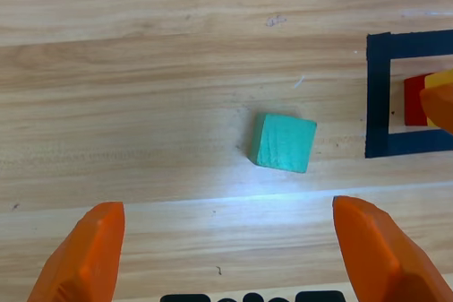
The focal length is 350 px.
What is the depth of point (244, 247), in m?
0.327
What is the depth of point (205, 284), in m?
0.333
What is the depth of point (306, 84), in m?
0.299
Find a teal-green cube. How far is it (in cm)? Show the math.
Pixel: (283, 138)
Edge pixels: (277, 169), (287, 116)
Size in pixels = √((287 − 277)² + (169 − 116)²) = 54 px
Actual size ≈ 4.0 cm
Depth = focal length × actual size ÷ size in pixels = 350 × 4.0 ÷ 54 = 25.9 cm
